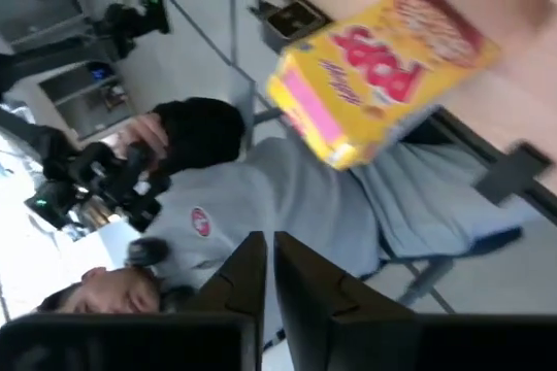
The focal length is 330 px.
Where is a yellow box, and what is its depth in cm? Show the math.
Pixel: (361, 75)
Edges: (344, 20), (417, 114)
Size in the image = √((417 - 344)² + (114 - 20)²) = 119 px
True size ≈ 7.3 cm
Depth = focal length · true size / size in the image = 330 · 7.3 / 119 = 20.2 cm
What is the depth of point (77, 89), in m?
5.060
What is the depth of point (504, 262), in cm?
109.3
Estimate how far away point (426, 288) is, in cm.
96.1
